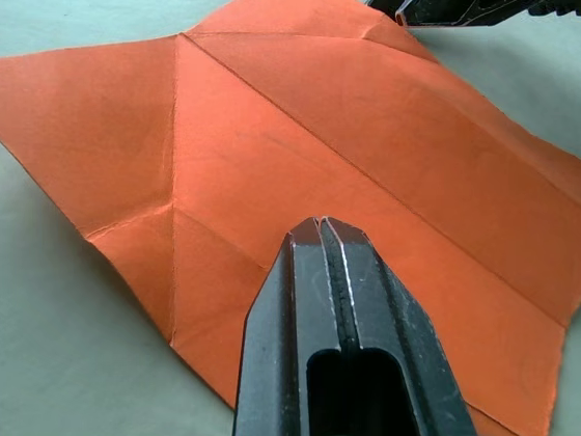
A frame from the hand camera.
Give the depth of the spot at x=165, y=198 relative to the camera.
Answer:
Looks like 96 millimetres.
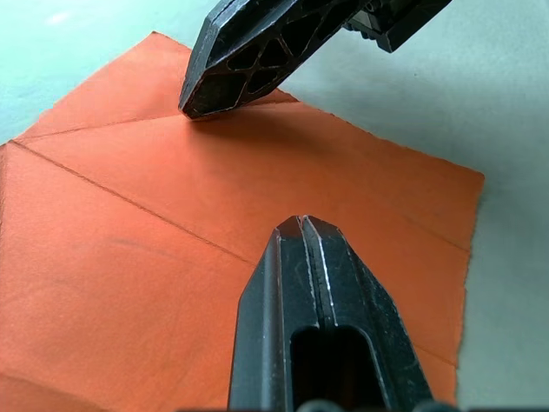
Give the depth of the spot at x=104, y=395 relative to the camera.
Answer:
Looks like 69 millimetres.
